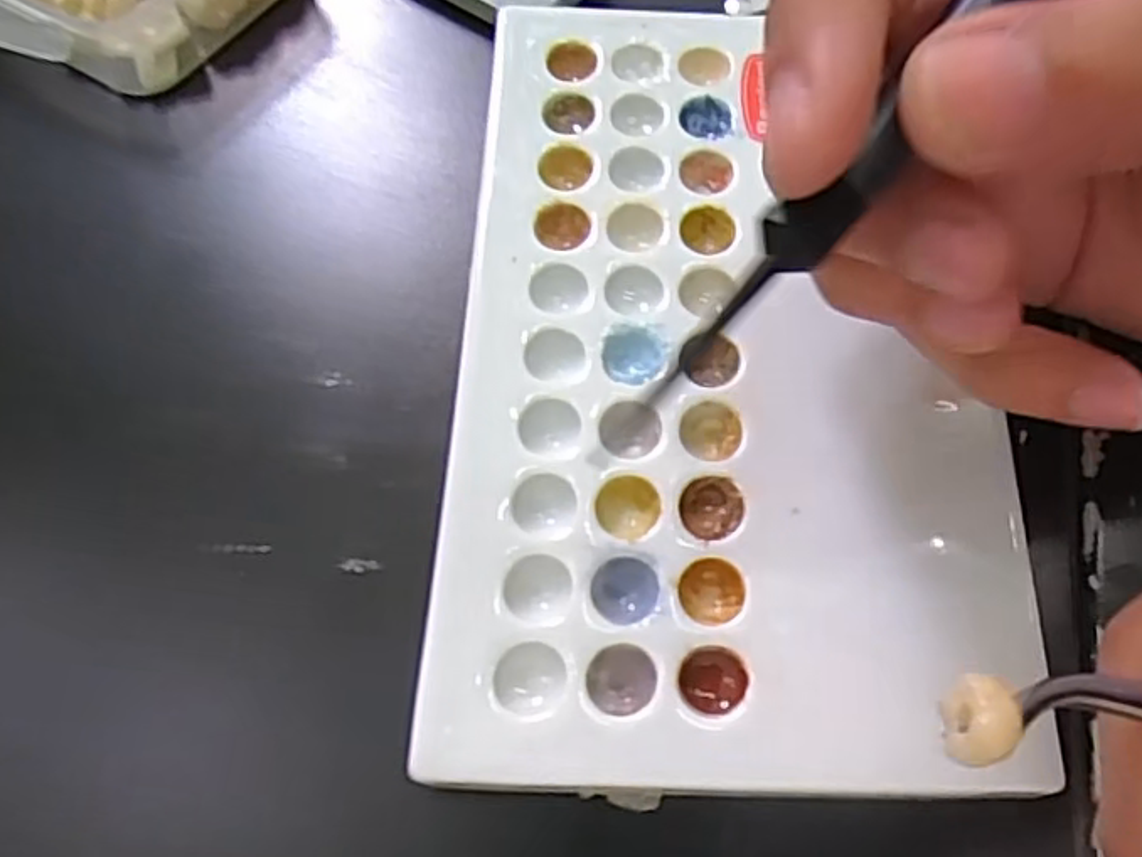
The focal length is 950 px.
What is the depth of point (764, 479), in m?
0.16
